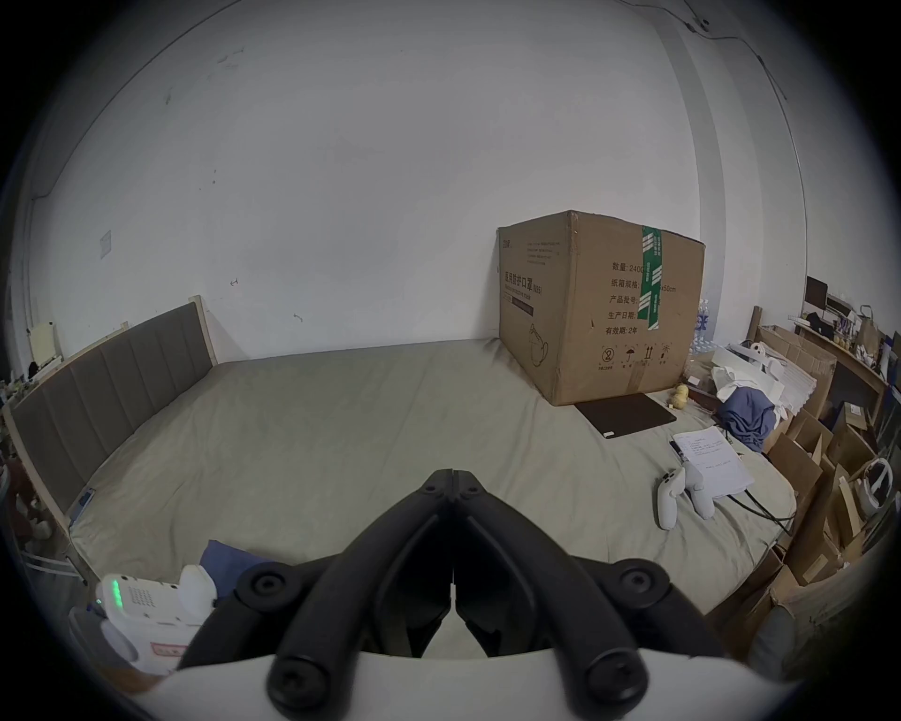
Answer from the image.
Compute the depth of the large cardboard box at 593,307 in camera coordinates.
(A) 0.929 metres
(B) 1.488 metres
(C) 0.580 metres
C
